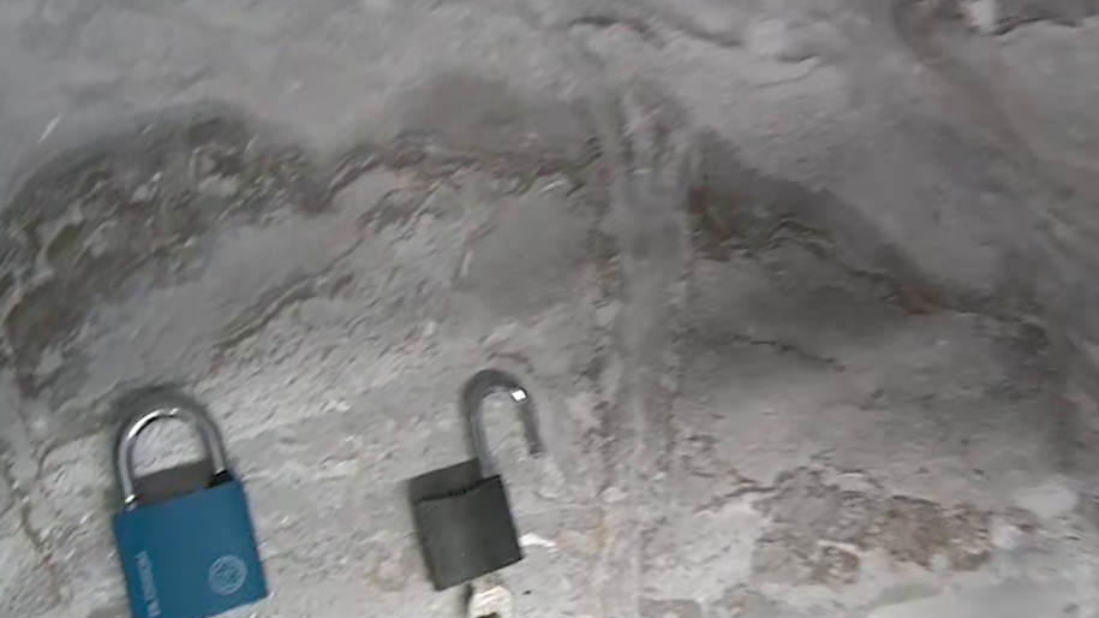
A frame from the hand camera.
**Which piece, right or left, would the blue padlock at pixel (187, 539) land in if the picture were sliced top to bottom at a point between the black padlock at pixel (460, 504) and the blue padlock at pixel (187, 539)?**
Left

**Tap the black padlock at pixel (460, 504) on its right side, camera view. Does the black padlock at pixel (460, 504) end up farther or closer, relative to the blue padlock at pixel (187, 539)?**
Closer

